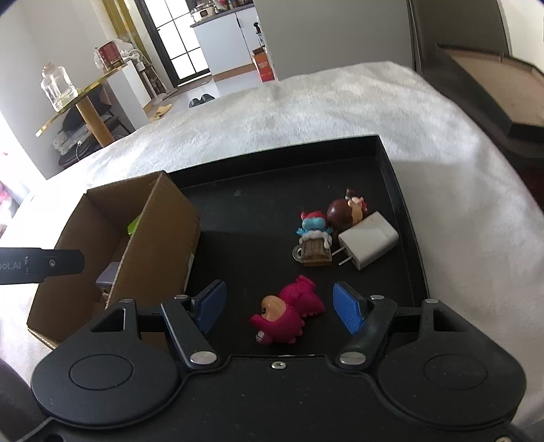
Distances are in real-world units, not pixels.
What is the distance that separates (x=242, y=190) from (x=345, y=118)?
220 millimetres

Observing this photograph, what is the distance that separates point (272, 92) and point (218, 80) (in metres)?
2.32

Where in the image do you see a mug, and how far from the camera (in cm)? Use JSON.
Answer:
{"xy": [312, 238], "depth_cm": 23.2}

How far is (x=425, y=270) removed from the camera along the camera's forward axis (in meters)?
0.20

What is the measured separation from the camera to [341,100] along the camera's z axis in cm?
44.0

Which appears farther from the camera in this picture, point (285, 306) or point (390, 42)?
point (390, 42)

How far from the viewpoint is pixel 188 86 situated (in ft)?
8.71

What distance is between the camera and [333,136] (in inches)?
14.58

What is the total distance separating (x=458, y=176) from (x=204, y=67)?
3.28 m

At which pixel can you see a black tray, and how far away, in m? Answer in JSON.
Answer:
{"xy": [401, 204], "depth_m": 0.221}

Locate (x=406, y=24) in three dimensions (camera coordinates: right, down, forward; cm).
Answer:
(76.5, -120.9, 101.5)

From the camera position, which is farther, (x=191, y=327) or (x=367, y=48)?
(x=367, y=48)

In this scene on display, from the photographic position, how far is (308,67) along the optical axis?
1328 mm

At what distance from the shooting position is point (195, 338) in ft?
0.21

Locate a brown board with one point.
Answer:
(493,78)

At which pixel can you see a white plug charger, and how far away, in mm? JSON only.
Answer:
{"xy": [369, 240], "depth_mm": 216}

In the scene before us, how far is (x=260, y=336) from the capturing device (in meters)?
0.18

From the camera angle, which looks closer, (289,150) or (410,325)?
(410,325)

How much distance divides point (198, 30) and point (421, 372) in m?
2.88

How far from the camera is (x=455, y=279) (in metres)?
0.18

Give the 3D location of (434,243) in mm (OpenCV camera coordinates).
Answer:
(148, 17, 209)
